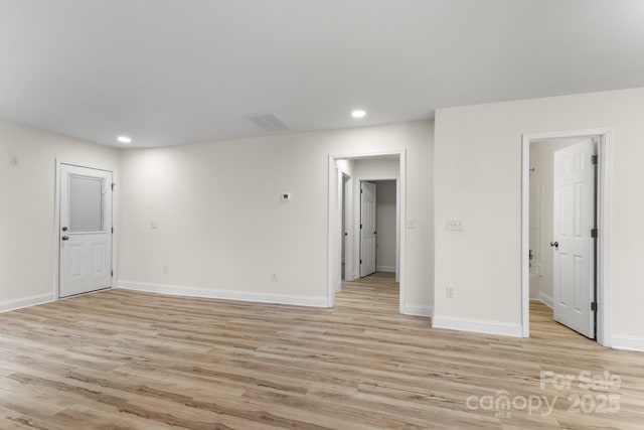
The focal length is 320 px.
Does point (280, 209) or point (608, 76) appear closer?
point (608, 76)

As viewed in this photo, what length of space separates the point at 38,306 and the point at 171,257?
1.82m

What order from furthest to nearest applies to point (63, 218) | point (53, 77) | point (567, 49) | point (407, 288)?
1. point (63, 218)
2. point (407, 288)
3. point (53, 77)
4. point (567, 49)

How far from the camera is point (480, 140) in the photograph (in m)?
3.58

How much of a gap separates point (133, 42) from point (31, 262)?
4.03 m

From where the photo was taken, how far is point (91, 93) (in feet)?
10.9

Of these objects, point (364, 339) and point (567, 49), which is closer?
point (567, 49)

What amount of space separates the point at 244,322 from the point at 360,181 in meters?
4.11

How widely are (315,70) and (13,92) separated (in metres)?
3.20

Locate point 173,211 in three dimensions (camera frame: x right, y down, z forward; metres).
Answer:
(-2.57, -0.05, 5.50)

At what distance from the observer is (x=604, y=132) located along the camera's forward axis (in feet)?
10.5

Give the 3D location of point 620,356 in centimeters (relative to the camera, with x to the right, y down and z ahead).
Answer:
(272, 129, 290)

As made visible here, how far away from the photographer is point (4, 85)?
10.3 feet

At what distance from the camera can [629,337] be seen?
3.08m

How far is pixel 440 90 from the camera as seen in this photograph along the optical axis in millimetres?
3215

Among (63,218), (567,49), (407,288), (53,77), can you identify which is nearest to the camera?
(567,49)

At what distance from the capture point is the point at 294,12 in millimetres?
2025

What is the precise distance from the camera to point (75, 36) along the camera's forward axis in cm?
230

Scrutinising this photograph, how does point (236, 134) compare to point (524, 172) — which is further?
point (236, 134)

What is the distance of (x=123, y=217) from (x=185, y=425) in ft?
16.4

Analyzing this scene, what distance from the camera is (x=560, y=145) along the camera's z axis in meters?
4.54

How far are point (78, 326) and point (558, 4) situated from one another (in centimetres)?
527

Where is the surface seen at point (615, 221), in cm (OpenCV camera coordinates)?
(290, 6, 315)
